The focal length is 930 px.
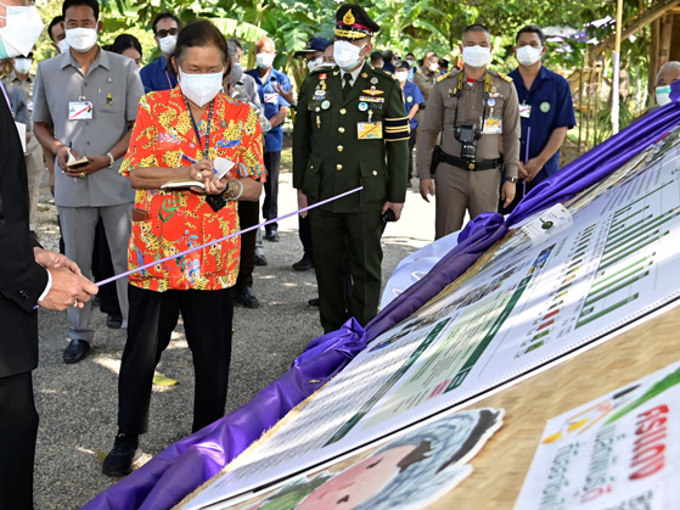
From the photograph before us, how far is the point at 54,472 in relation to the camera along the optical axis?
13.7ft

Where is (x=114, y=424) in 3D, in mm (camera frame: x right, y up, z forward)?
(-1166, -876, 4760)

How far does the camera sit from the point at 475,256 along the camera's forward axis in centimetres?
369

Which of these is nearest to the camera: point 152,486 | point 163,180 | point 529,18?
point 152,486

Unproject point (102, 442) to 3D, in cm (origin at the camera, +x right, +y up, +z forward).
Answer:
(-117, -93, 454)

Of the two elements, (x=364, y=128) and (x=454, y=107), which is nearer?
(x=364, y=128)

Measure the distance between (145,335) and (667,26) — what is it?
12073 millimetres

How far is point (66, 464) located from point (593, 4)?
71.4 feet

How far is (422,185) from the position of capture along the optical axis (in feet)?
21.6

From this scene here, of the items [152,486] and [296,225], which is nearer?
[152,486]

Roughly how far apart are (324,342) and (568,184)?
165 centimetres

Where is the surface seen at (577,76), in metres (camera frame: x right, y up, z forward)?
(4.92, 3.73, 19.55)

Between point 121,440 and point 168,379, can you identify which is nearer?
point 121,440

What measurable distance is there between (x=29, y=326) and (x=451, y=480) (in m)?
1.58

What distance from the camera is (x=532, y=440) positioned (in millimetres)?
1225

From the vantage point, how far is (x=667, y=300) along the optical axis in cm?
151

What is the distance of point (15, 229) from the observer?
2.35 meters

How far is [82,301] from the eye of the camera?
8.11 feet

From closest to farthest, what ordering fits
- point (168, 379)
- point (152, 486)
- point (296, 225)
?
point (152, 486)
point (168, 379)
point (296, 225)

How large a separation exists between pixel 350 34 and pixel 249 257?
2.46 m

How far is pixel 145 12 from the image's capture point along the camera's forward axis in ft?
38.3

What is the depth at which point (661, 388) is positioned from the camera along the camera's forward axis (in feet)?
3.74

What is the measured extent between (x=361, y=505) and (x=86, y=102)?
482cm
